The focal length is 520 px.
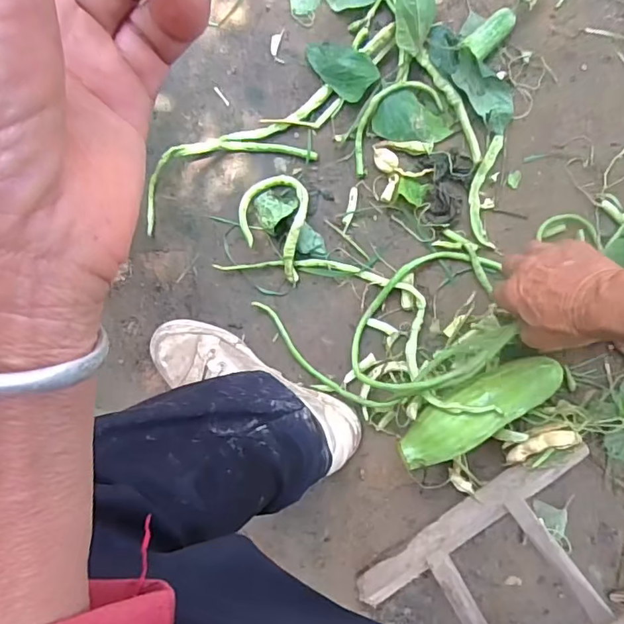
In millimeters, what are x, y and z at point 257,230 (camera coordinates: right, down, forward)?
(-58, -86, 555)

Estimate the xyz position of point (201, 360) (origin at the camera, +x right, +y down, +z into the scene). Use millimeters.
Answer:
(-116, 50, 544)

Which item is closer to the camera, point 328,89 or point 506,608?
point 328,89

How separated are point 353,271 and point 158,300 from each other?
0.221 meters

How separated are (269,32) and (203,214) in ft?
0.643

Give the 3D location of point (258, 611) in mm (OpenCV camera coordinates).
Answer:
(-25, 142, 248)

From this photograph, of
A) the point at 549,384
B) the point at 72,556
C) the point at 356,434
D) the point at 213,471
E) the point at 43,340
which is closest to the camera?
the point at 43,340

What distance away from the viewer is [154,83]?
16.3 cm

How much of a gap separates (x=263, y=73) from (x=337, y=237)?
18.2 centimetres

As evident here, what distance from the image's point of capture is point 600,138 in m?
0.509

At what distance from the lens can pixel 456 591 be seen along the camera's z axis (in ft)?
1.722

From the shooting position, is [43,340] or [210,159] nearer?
[43,340]

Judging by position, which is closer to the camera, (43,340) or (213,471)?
(43,340)

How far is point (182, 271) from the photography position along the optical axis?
580 mm

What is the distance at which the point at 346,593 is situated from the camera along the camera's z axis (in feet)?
1.936

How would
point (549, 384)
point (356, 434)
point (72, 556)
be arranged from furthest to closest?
point (356, 434) → point (549, 384) → point (72, 556)

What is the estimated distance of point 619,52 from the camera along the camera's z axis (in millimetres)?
497

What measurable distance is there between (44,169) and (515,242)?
19.88 inches

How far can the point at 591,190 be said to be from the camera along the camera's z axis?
514 mm

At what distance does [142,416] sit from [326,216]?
291 millimetres

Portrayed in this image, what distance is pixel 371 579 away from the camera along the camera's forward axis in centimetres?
57.7

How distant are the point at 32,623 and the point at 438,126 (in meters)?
0.507

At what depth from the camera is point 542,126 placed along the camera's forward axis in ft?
1.698
